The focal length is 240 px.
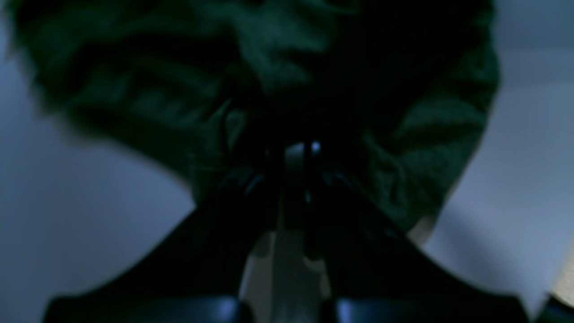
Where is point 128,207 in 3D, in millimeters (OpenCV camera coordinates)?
(-87, 23, 130)

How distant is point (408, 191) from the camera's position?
106 mm

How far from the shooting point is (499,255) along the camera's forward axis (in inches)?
4.02

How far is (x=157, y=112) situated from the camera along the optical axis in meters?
0.13

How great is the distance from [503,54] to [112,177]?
20.7 cm

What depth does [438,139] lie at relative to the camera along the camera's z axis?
108 mm

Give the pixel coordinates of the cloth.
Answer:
(269, 89)

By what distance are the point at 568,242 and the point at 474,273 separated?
0.04m

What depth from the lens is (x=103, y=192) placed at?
134 mm

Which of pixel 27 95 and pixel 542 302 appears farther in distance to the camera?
pixel 27 95

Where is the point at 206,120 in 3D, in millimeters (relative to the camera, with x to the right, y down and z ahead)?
(-44, -23, 126)

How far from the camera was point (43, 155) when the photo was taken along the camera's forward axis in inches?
5.60

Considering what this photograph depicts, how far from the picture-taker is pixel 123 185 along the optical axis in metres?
0.13

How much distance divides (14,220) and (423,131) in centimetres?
22.8

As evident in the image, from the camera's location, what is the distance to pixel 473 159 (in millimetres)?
107

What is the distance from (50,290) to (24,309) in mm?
20
